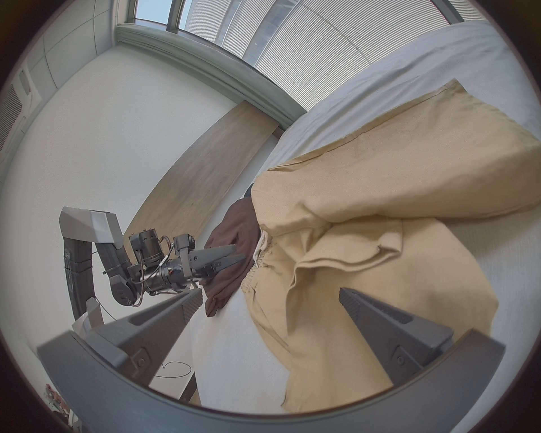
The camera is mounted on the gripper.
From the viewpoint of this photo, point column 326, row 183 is 22 centimetres away.
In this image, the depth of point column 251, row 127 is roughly 106 centimetres.
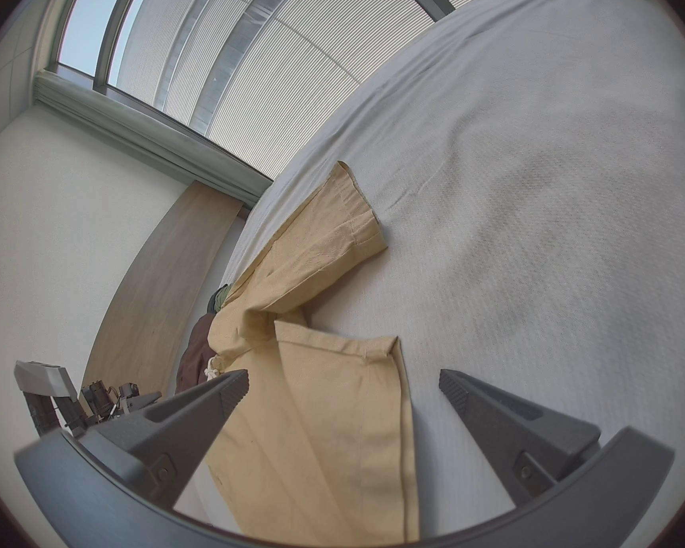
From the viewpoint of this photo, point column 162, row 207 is 100 centimetres away.
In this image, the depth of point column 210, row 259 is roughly 105 centimetres.
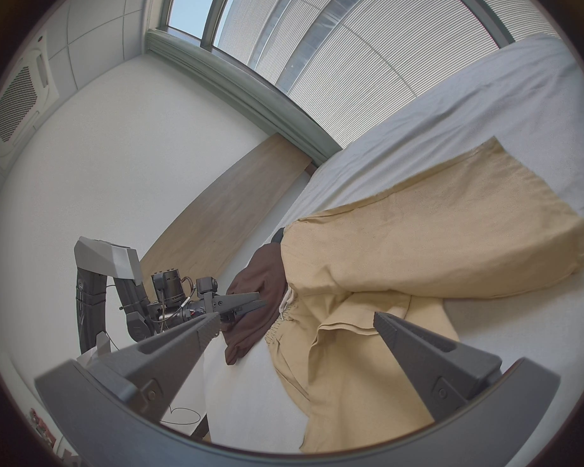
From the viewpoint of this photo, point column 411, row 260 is 12 centimetres away.
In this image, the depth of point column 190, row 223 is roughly 84 centimetres.
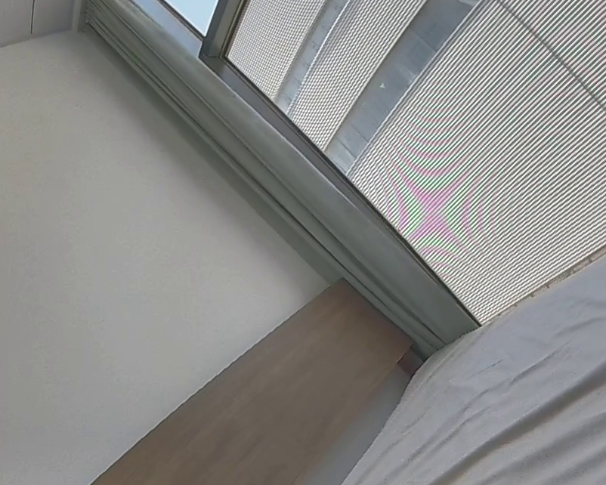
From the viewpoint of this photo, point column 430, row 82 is 123 centimetres away.
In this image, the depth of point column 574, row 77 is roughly 93 centimetres.
